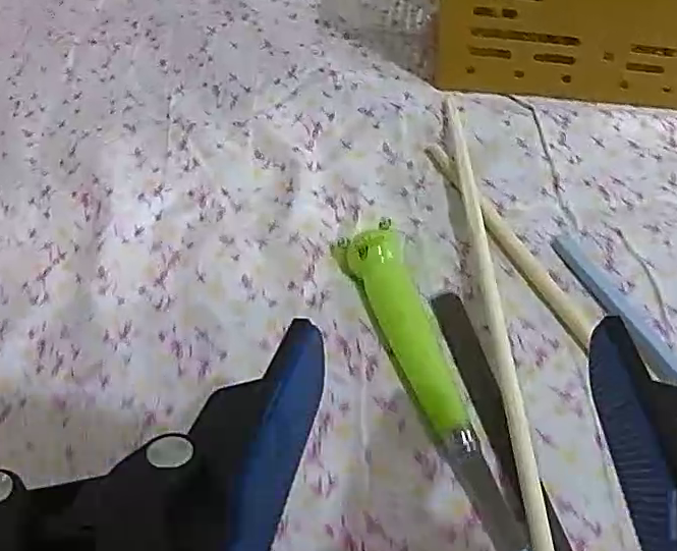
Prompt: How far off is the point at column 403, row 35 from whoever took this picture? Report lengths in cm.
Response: 30.8 cm.

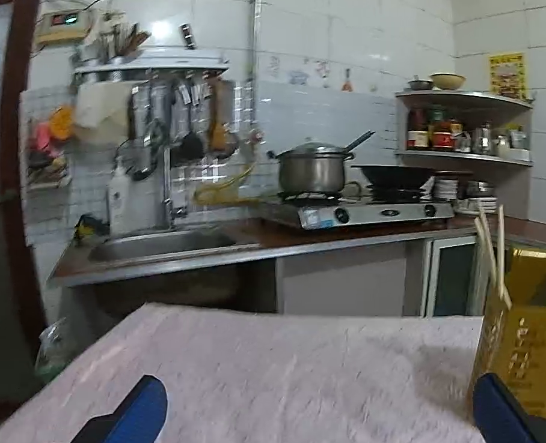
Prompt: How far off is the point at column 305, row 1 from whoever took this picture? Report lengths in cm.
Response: 156.6 cm.

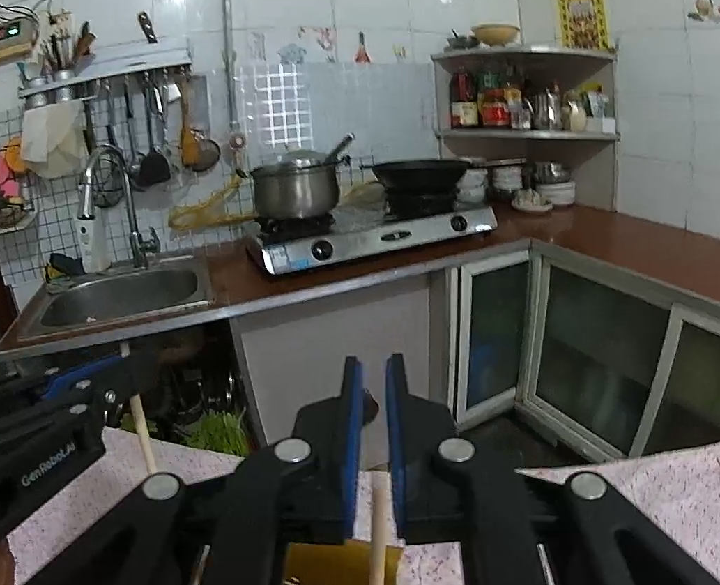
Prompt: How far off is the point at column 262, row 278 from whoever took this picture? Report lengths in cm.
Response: 107.8 cm.

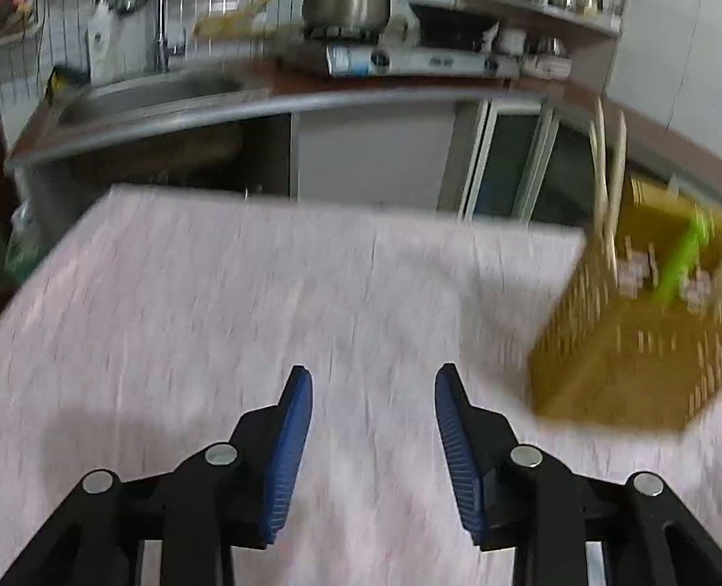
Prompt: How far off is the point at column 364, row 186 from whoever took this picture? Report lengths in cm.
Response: 114.2 cm.

